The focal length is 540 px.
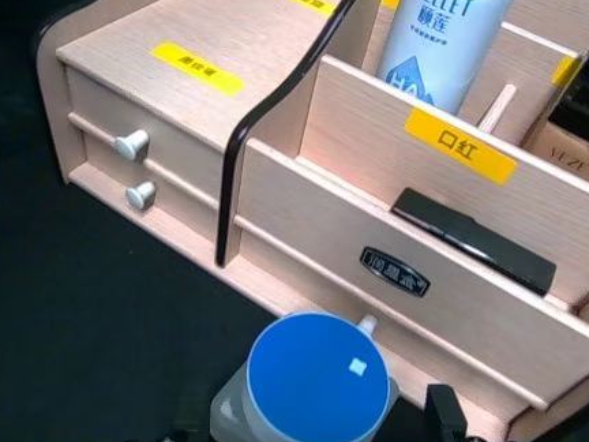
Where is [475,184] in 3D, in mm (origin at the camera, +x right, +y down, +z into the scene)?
(81, -16, 240)

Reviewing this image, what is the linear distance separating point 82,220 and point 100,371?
0.297ft

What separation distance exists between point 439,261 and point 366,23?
138 mm

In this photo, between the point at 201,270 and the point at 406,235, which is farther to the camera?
the point at 201,270

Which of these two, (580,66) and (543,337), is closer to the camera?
(543,337)

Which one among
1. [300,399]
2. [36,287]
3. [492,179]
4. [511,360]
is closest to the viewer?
[300,399]

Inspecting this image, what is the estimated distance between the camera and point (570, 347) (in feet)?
0.626

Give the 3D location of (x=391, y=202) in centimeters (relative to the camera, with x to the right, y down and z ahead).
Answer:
(4.9, -0.9, 27.2)

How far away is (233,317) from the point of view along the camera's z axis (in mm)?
267

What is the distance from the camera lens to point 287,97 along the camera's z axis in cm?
23.5

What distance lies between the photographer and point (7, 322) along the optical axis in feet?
0.810

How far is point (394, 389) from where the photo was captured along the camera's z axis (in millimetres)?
226

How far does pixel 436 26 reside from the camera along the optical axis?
217 millimetres

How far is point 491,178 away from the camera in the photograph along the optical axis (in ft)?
0.763

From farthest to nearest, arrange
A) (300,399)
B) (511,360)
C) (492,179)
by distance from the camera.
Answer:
(492,179), (511,360), (300,399)

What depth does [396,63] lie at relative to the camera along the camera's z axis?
9.45 inches

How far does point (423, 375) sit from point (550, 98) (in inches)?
5.79

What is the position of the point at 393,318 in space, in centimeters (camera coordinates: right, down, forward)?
(4.3, 4.3, 23.4)

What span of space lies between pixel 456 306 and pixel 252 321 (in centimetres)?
10.3

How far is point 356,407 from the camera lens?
190 millimetres

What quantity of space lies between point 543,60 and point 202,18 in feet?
0.573

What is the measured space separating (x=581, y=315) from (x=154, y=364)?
0.196 meters

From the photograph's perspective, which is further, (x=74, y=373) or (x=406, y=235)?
(x=74, y=373)
